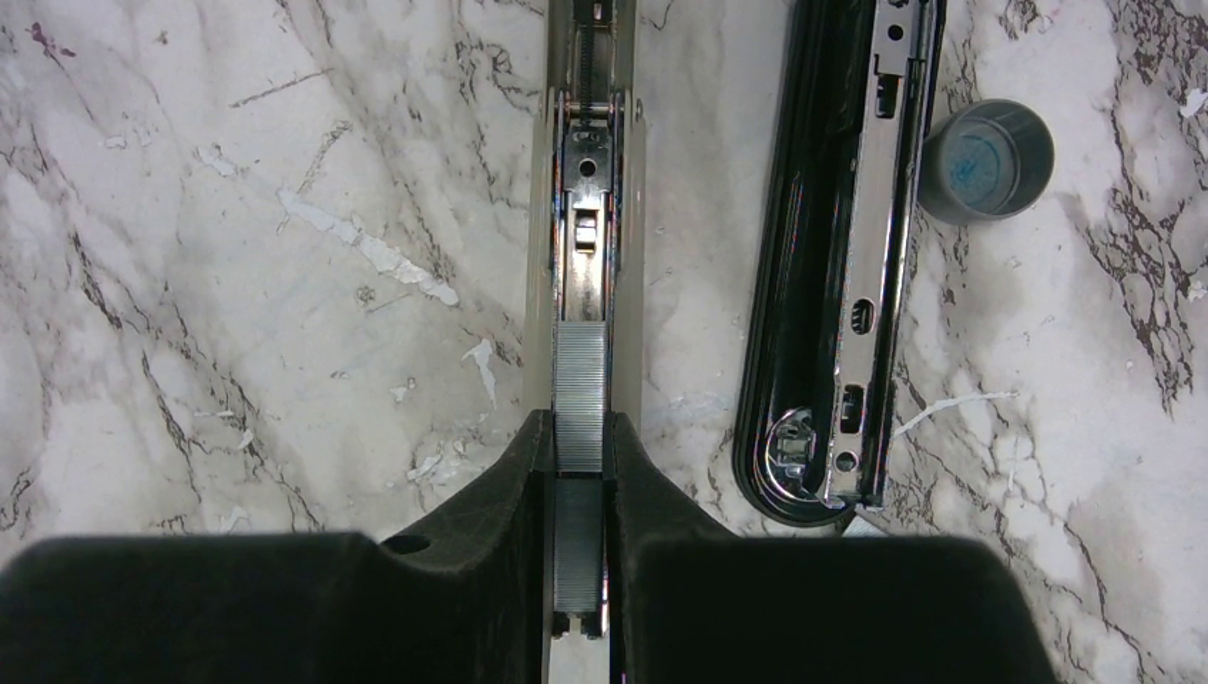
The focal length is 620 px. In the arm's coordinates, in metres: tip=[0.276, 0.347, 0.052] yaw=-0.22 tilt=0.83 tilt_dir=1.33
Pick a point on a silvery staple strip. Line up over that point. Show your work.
Silvery staple strip: at (580, 384)
Spot straight below the gripper: (587, 402)
Error right in the image ≈ -0.001 m
Error up in the image ≈ 0.009 m
Image right, in the arm's axes = (cos(yaw), sin(yaw)) = (cos(-0.22), sin(-0.22)) = (0.976, -0.218)
Image up, in the arm's axes = (-sin(yaw), cos(yaw)) = (0.218, 0.976)
Move = error right * image right + error up * image up = -0.001 * (0.976, -0.218) + 0.009 * (0.218, 0.976) = (0.001, 0.009) m
New position = tip + move = (0.276, 0.347) + (0.001, 0.009) = (0.277, 0.356) m
Distance to move = sqrt(0.001^2 + 0.009^2) = 0.009 m
Lined up before the move (within 0.02 m)? 0.009 < 0.02, so yes
